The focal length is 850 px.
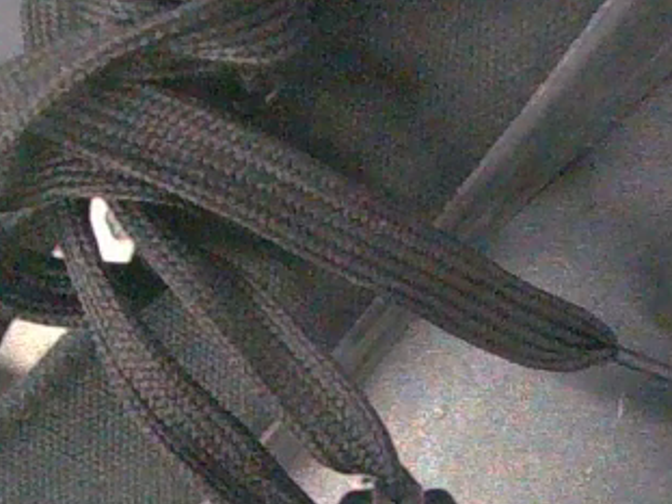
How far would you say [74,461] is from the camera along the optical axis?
0.405 ft

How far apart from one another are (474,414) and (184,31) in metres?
0.086

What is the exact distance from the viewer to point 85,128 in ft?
0.301

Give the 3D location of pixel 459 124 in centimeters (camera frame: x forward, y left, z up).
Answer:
(11.5, -1.7, 1.7)

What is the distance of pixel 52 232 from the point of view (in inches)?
4.32

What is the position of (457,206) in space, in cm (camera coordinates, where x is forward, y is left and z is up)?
(11.9, -1.7, 0.6)

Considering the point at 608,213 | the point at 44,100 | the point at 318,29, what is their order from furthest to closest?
the point at 608,213 → the point at 318,29 → the point at 44,100

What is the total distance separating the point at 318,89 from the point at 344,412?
44mm

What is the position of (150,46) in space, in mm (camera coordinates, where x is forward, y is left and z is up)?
(89, 19, 21)

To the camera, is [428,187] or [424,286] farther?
[428,187]

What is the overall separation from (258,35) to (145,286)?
3.7 cm

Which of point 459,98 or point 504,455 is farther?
point 504,455

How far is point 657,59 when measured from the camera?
122 mm

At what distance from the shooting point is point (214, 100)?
0.100m

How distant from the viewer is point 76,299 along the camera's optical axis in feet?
0.370

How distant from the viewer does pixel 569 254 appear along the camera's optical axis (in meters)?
0.139

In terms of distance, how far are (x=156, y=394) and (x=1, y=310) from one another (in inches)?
1.07

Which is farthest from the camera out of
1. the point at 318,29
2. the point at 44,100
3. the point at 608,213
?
the point at 608,213

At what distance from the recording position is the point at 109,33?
8.9cm

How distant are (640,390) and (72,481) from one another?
88 millimetres

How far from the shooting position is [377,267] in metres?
0.092

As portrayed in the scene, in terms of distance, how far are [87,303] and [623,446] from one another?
0.086m

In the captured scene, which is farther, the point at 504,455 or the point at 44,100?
the point at 504,455
